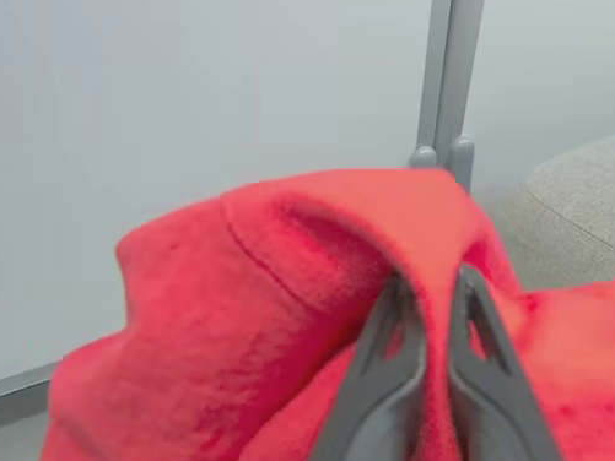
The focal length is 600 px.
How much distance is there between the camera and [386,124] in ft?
2.355

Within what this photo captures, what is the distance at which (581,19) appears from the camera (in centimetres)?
78.9

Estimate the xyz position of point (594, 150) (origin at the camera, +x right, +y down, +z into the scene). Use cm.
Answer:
(26.5, -7.6, 52.0)

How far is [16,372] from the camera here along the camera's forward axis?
646 mm

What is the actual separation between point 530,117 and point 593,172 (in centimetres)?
39.1

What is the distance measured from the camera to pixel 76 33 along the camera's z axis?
52.1cm

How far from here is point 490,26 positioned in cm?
72.5

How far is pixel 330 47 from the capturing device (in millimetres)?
633

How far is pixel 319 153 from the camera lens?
69.1 centimetres

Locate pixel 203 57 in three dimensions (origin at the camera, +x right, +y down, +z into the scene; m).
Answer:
(-0.091, -0.159, 0.578)

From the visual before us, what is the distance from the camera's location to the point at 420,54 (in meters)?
0.692

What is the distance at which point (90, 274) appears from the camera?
631 mm

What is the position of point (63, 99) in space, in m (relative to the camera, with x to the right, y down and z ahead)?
(-0.198, -0.108, 0.541)
